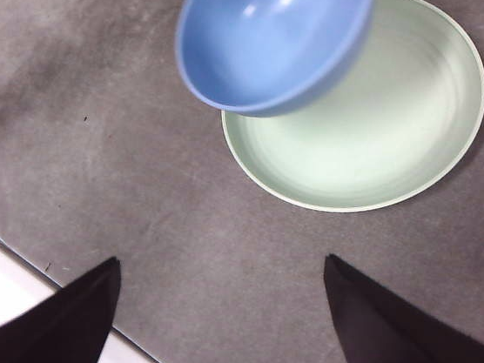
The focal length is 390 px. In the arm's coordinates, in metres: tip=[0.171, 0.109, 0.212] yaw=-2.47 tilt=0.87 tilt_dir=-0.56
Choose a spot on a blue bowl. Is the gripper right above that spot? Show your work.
Blue bowl: pixel (264, 44)
Where the gripper would land: (315, 319)
Gap right in the picture ≈ -0.007 m
Gap up in the picture ≈ 0.181 m
Picture right, in the arm's axes = (cos(yaw), sin(yaw)) = (cos(-2.47), sin(-2.47)) = (-0.783, -0.622)
Picture up, in the arm's axes = (-sin(yaw), cos(yaw)) = (0.622, -0.783)
Move = gap right * picture right + gap up * picture up = -0.007 * (-0.783, -0.622) + 0.181 * (0.622, -0.783) = (0.118, -0.137) m
Target = tip + move = (0.171, 0.109) + (0.118, -0.137) = (0.289, -0.028) m
Distance to move = sqrt(0.118^2 + (-0.137)^2) = 0.181 m
Lined up (within 0.02 m)? 0.181 >= 0.02, so no
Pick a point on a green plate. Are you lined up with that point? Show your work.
Green plate: pixel (387, 132)
Where the gripper would land: (315, 319)
Gap right in the picture ≈ 0.070 m
Gap up in the picture ≈ 0.138 m
Picture right, in the arm's axes = (cos(yaw), sin(yaw)) = (cos(-2.47), sin(-2.47)) = (-0.783, -0.622)
Picture up, in the arm's axes = (-sin(yaw), cos(yaw)) = (0.622, -0.783)
Move = gap right * picture right + gap up * picture up = 0.070 * (-0.783, -0.622) + 0.138 * (0.622, -0.783) = (0.031, -0.152) m
Target = tip + move = (0.171, 0.109) + (0.031, -0.152) = (0.202, -0.043) m
Distance to move = sqrt(0.031^2 + (-0.152)^2) = 0.155 m
Lined up (within 0.02 m)? 0.155 >= 0.02, so no
